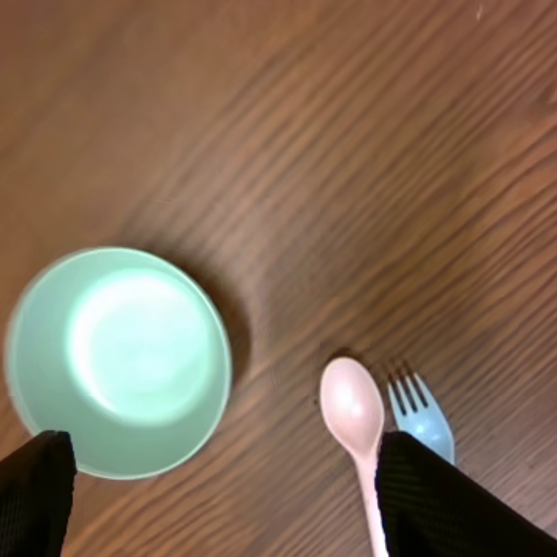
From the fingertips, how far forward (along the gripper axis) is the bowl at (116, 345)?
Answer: 0.190m
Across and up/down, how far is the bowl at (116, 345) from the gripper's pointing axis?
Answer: left by 0.063m, then down by 0.095m
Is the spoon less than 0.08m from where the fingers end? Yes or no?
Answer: no
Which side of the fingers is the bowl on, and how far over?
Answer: left by 0.063m
